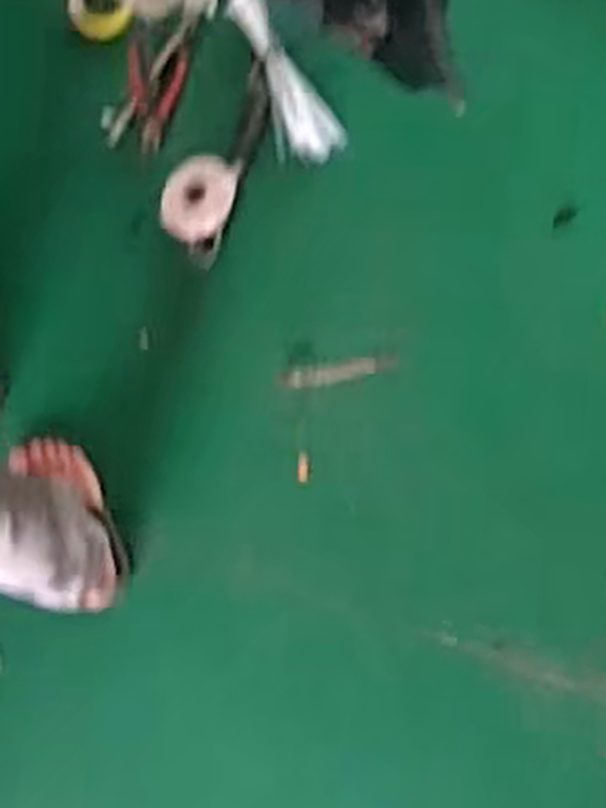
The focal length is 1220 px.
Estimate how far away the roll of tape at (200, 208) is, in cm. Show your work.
Opposite edges: (225, 158), (189, 255)
True size ≈ 13.7 cm
Apparent size = √((225 - 189)² + (255 - 158)²) = 103 px
Depth = focal length · true size / apparent size = 1220 · 13.7 / 103 = 162.3 cm
